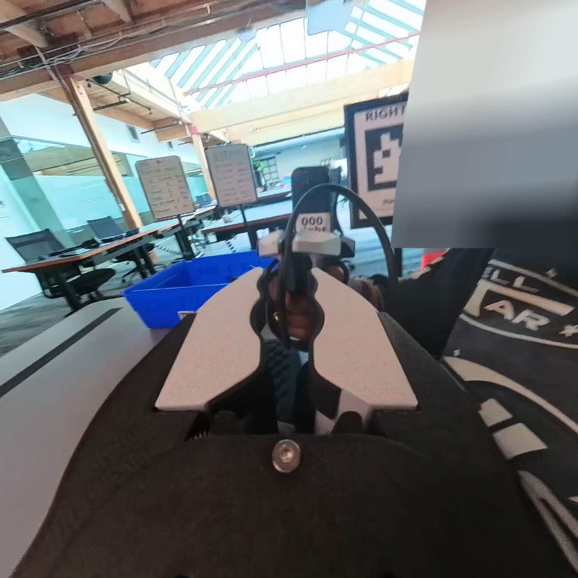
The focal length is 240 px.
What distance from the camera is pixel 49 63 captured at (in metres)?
3.272

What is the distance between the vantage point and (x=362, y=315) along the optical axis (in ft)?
0.302

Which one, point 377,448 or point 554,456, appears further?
point 554,456

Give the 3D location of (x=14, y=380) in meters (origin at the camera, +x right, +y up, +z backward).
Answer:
(-0.540, -0.179, -0.477)

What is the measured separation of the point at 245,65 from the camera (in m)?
4.976

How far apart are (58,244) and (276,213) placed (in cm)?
255.5

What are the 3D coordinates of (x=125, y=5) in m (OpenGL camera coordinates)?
(-2.029, 3.531, -3.018)

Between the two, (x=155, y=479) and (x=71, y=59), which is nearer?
(x=155, y=479)

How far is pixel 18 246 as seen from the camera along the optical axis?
91.51 inches

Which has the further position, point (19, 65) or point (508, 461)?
point (19, 65)

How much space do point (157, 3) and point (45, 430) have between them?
4.887m

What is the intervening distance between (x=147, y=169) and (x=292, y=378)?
62.04 inches

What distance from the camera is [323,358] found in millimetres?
75

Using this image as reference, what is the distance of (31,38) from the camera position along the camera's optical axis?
3028 millimetres

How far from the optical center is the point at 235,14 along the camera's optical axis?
3.130m

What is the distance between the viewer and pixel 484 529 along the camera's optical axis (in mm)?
40

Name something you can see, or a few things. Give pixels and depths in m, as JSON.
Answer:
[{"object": "grey tabletop", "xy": [62, 359], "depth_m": 0.515}]

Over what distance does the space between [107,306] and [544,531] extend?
98.4 centimetres
